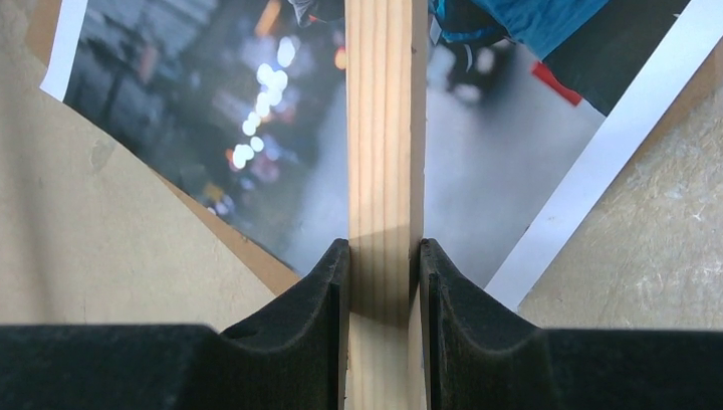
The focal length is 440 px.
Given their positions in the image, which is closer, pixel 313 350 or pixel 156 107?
pixel 313 350

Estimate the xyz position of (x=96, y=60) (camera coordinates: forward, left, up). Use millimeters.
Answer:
(260, 152, 83)

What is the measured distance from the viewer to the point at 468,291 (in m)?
0.096

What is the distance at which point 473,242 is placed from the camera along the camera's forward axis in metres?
0.197

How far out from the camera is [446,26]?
18.3 cm

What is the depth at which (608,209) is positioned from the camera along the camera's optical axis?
0.176 meters

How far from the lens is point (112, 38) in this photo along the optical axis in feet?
0.828

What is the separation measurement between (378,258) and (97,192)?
23.3 centimetres

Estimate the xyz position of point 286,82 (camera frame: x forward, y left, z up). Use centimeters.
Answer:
(21.7, 3.6, 6.0)

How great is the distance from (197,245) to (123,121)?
8.4 centimetres

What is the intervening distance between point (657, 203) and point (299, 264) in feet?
0.556

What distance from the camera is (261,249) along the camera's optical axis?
242 millimetres

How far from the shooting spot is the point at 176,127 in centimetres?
24.8

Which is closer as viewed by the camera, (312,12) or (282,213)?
(312,12)

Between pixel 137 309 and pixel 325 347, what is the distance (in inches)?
10.26

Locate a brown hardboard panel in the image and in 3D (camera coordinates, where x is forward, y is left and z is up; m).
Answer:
(259,258), at (0.244, 0.055, -0.030)

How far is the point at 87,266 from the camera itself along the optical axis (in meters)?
0.307

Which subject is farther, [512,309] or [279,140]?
[279,140]
